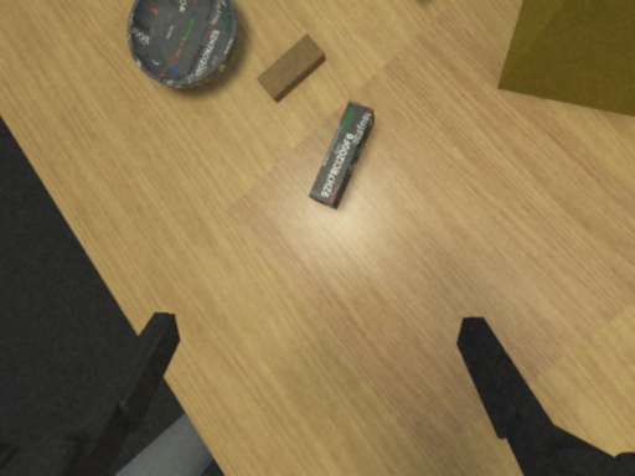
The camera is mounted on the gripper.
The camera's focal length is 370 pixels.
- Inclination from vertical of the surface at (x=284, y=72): 90°
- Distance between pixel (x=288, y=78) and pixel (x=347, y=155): 10.0 centimetres
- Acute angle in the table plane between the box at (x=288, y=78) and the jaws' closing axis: 40°
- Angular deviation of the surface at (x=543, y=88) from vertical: 0°
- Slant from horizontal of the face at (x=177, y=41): 0°
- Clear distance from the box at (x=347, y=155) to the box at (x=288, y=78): 5.7 centimetres
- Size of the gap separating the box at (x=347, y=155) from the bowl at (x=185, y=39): 12.0 centimetres
